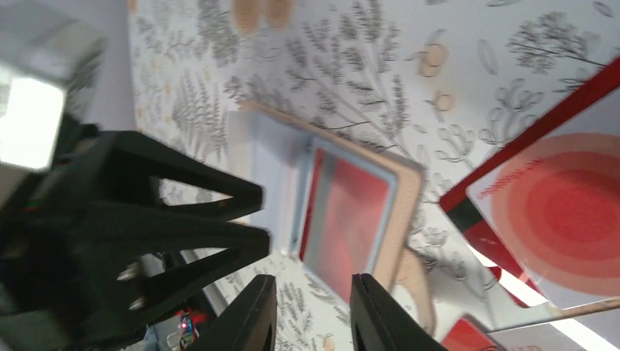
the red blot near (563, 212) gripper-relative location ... Right: 8.5 centimetres, up: 1.5 centimetres, forward: 2.3 centimetres
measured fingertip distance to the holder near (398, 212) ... 8.1 centimetres
